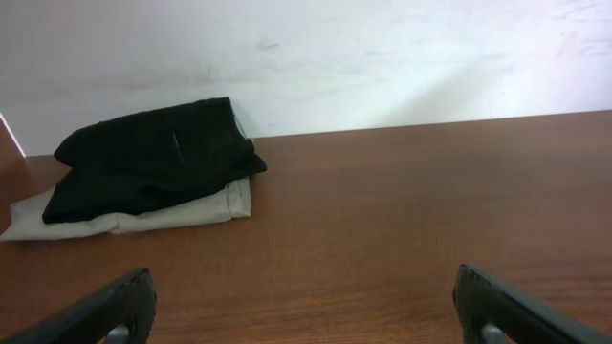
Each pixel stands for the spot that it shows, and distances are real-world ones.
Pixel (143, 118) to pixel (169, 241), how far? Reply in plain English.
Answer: Roughly 0.207 m in a straight line.
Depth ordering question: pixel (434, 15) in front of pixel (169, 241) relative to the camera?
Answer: No
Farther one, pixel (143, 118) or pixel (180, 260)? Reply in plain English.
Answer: Pixel (143, 118) is farther.
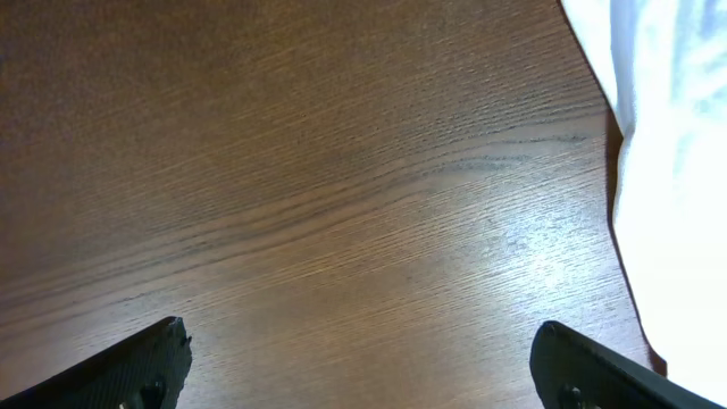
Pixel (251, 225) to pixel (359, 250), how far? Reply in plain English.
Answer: Roughly 0.070 m in a straight line.
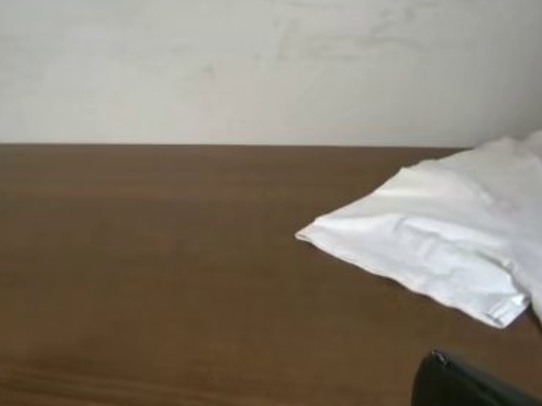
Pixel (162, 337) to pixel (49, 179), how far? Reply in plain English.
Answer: Roughly 0.307 m in a straight line.
